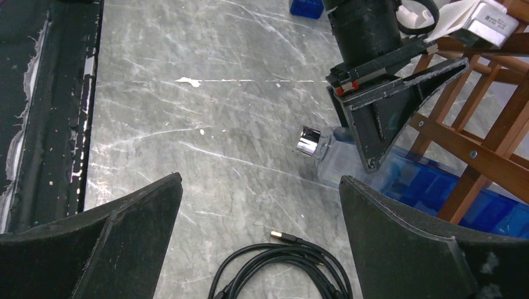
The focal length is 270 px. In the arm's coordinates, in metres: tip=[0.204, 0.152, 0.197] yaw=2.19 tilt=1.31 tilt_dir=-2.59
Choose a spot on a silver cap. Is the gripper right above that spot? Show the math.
Silver cap: at (309, 138)
Spot straight below the gripper: (228, 229)
Error right in the image ≈ 0.076 m
Error up in the image ≈ 0.088 m
Image right, in the arm's axes = (cos(yaw), sin(yaw)) = (cos(2.19), sin(2.19)) = (-0.580, 0.814)
Image up, in the arm's axes = (-sin(yaw), cos(yaw)) = (-0.814, -0.580)
Move = error right * image right + error up * image up = 0.076 * (-0.580, 0.814) + 0.088 * (-0.814, -0.580) = (-0.116, 0.011) m
Target = tip + move = (0.204, 0.152) + (-0.116, 0.011) = (0.088, 0.163) m
Length of the move = sqrt((-0.116)^2 + 0.011^2) = 0.117 m
Lined up (within 0.02 m)? 0.117 >= 0.02, so no
